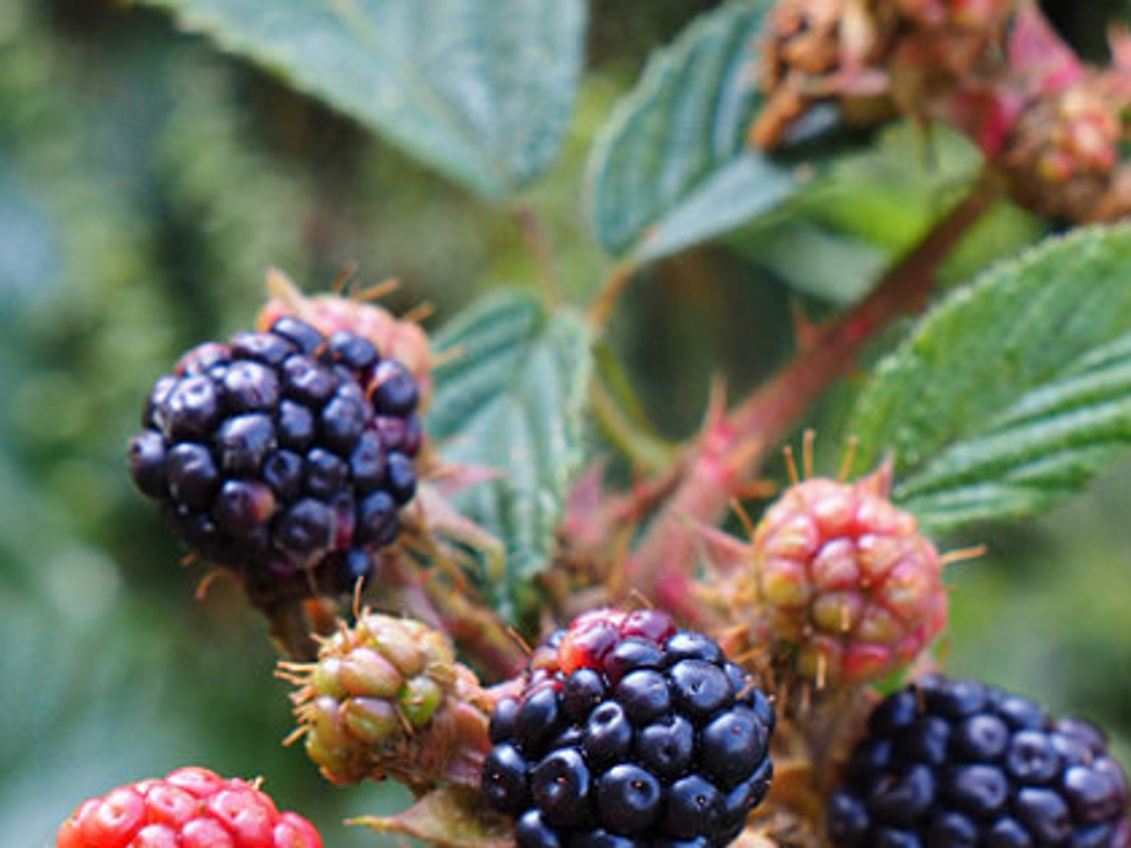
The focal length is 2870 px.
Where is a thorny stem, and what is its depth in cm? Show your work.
Position in the image: (787, 405)
Opposite edges: (631, 582), (992, 179)
Apparent size = sqrt((992 - 631)^2 + (582 - 179)^2) = 541 px
Actual size: about 3.8 cm
Depth = focal length * actual size / apparent size = 2870 * 3.8 / 541 = 20.2 cm
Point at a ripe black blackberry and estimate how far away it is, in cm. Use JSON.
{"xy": [981, 811], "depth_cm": 18.6}
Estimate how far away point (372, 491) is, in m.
0.18
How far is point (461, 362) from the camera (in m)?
0.21
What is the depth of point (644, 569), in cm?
19.3
